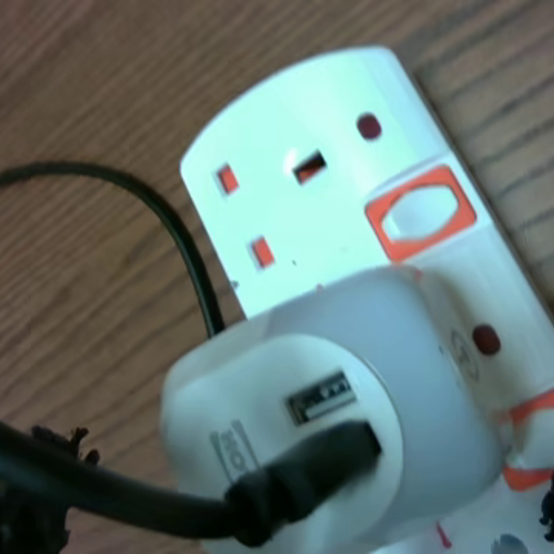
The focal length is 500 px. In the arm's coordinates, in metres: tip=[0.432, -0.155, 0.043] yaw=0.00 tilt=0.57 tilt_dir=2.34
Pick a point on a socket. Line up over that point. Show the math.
Socket: at (327, 154)
Spot straight below the gripper: (395, 391)
Error right in the picture: about -0.010 m
Error up in the picture: about 0.063 m
Picture right, in the arm's axes = (cos(yaw), sin(yaw)) = (cos(0.00), sin(0.00)) = (1.000, 0.000)
Picture up, in the arm's axes = (-sin(yaw), cos(yaw)) = (0.000, 1.000)
Move = error right * picture right + error up * picture up = -0.010 * (1.000, 0.000) + 0.063 * (0.000, 1.000) = (-0.010, 0.063) m
Target = tip + move = (0.432, -0.155) + (-0.010, 0.063) = (0.422, -0.092) m
Distance to move = sqrt((-0.010)^2 + 0.063^2) = 0.064 m
Lined up before the move (within 0.02 m)? 0.064 >= 0.02, so no
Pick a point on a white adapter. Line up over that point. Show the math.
White adapter: at (327, 408)
Spot straight below the gripper: (395, 391)
Error right in the picture: about 0.005 m (measured parallel to the ground, though from here the point appears left of the landing spot)
Error up in the picture: about 0.012 m (measured parallel to the ground, though from here the point appears below the landing spot)
Picture right, in the arm's axes = (cos(yaw), sin(yaw)) = (cos(0.00), sin(0.00)) = (1.000, 0.000)
Picture up, in the arm's axes = (-sin(yaw), cos(yaw)) = (0.000, 1.000)
Move = error right * picture right + error up * picture up = 0.005 * (1.000, 0.000) + 0.012 * (0.000, 1.000) = (0.005, 0.012) m
Target = tip + move = (0.432, -0.155) + (0.005, 0.012) = (0.437, -0.143) m
Distance to move = sqrt(0.005^2 + 0.012^2) = 0.013 m
Lined up before the move (within 0.02 m)? 0.013 < 0.02, so yes
